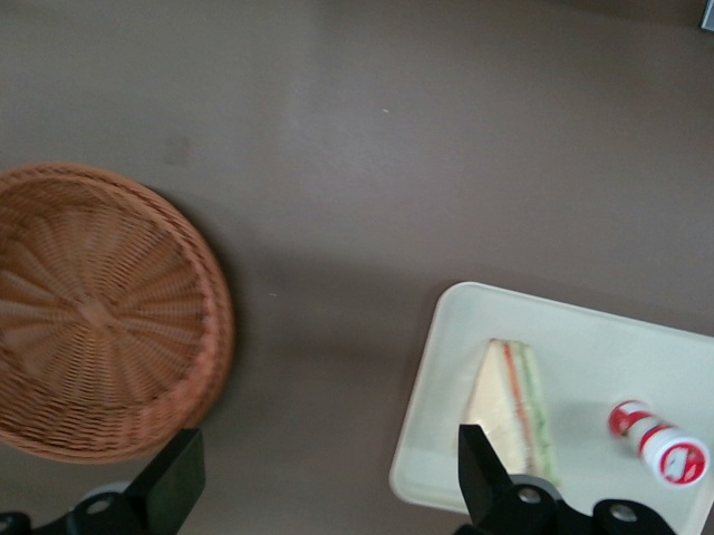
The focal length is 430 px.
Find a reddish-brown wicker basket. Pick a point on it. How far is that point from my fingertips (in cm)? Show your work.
Where the fingertips would meet: at (328, 412), depth: about 16.3 cm
Reddish-brown wicker basket: at (117, 314), depth: about 45.3 cm
Ahead = object depth - fingertip depth = 45.3 - 16.3 = 29.0 cm
Right of the fingertips: about -24.3 cm
Down from the fingertips: about -0.9 cm
Total distance = sqrt(ahead^2 + right^2 + down^2) = sqrt(29.0^2 + (-24.3)^2 + (-0.9)^2) = 37.8 cm
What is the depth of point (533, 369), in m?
0.45
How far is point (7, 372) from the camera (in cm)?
44.8
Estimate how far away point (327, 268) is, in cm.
46.1
